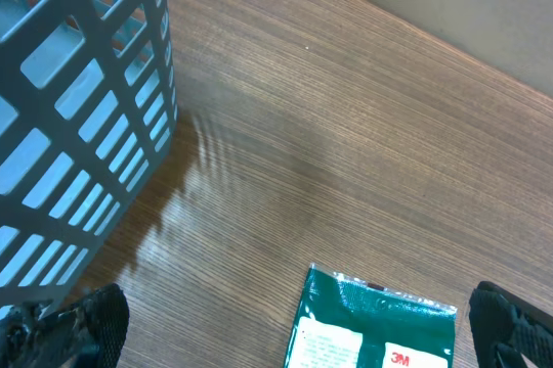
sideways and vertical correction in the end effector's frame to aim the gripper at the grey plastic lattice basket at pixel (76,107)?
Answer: Left: 98 mm, up: 39 mm.
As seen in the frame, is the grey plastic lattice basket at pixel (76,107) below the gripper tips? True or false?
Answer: False.
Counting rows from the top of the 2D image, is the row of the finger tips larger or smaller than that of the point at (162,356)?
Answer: Smaller.
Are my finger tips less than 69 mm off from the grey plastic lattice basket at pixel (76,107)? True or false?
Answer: False.
